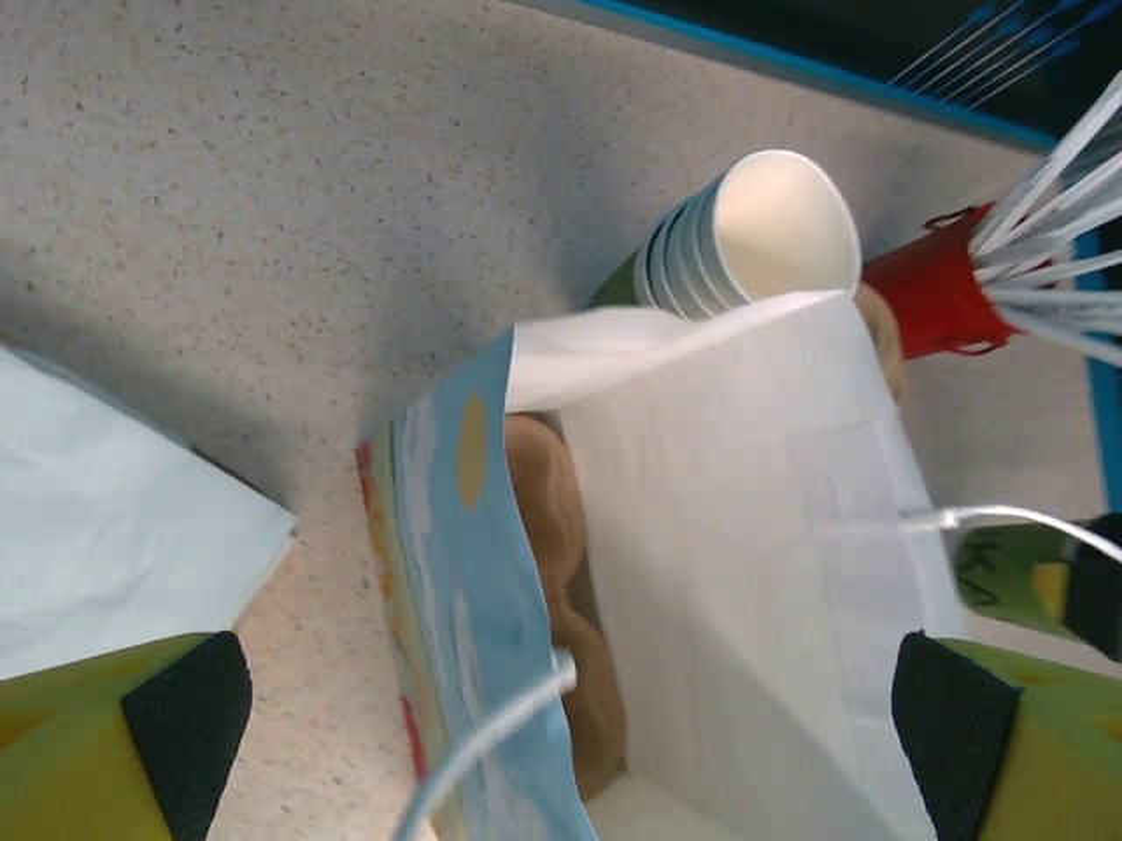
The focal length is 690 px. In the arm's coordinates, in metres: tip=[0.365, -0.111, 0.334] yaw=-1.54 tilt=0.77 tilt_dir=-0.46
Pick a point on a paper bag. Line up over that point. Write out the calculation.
Paper bag: pixel (749, 473)
Spot straight below the gripper: (332, 579)
Offset right in the image: about 0.134 m
Offset up in the image: about 0.047 m
Image right, in the arm's axes = (cos(yaw), sin(yaw)) = (cos(-1.54), sin(-1.54)) = (0.031, -1.000)
Image up, in the arm's axes = (-sin(yaw), cos(yaw)) = (1.000, 0.031)
Move = offset right * image right + offset up * image up = 0.134 * (0.031, -1.000) + 0.047 * (1.000, 0.031) = (0.051, -0.133) m
Goal = tip + move = (0.365, -0.111) + (0.051, -0.133) = (0.416, -0.244) m
Length of the move = sqrt(0.051^2 + (-0.133)^2) = 0.142 m
Already lined up (within 0.02 m)? 0.142 >= 0.02, so no
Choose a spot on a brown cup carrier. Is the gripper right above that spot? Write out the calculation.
Brown cup carrier: pixel (544, 477)
Spot straight below the gripper: (332, 579)
Offset right in the image: about 0.106 m
Offset up in the image: about 0.058 m
Image right, in the arm's axes = (cos(yaw), sin(yaw)) = (cos(-1.54), sin(-1.54)) = (0.031, -1.000)
Image up, in the arm's axes = (-sin(yaw), cos(yaw)) = (1.000, 0.031)
Move = offset right * image right + offset up * image up = 0.106 * (0.031, -1.000) + 0.058 * (1.000, 0.031) = (0.061, -0.104) m
Goal = tip + move = (0.365, -0.111) + (0.061, -0.104) = (0.426, -0.215) m
Length of the move = sqrt(0.061^2 + (-0.104)^2) = 0.121 m
Lined up (within 0.02 m)? 0.121 >= 0.02, so no
